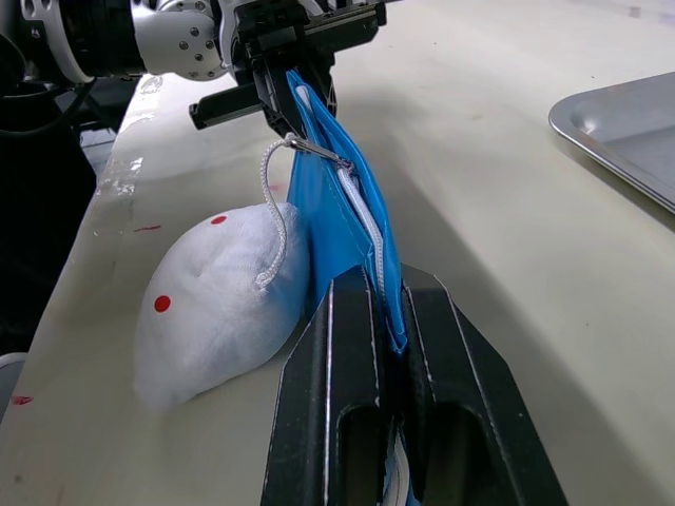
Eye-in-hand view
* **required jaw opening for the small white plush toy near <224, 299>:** 7.4 centimeters
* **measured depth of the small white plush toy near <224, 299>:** 14.8 centimeters
